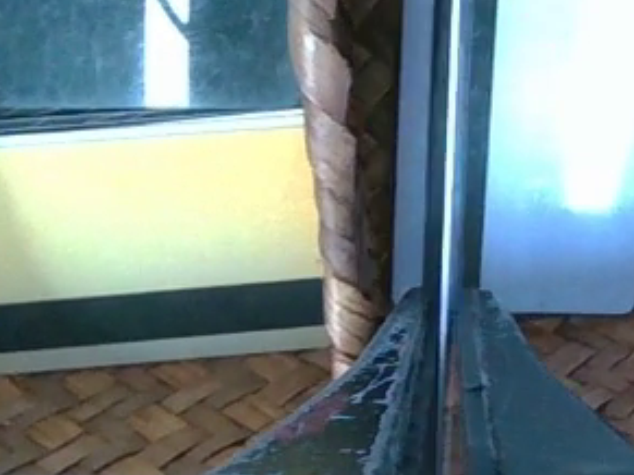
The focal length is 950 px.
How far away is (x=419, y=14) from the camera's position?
0.180 metres

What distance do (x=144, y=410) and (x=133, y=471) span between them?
2.0 cm

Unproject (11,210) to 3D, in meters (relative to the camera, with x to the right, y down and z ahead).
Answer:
(-0.057, -0.006, 0.192)

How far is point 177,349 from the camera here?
0.667 ft

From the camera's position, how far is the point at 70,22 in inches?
6.98

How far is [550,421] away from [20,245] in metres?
0.132

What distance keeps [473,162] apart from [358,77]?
0.098 feet

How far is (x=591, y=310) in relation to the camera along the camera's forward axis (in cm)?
20.6

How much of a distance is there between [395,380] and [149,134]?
0.309ft

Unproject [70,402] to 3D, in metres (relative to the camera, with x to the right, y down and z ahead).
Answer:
(-0.047, 0.032, 0.198)

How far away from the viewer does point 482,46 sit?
185mm

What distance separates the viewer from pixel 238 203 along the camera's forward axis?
0.619ft

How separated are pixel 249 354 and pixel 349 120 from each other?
0.312ft

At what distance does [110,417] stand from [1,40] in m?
0.073

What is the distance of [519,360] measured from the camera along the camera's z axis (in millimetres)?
109

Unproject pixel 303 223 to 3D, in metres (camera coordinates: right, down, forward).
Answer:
(-0.002, -0.003, 0.189)

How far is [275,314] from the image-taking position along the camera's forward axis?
199 mm

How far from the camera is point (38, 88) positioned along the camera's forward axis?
0.183 metres
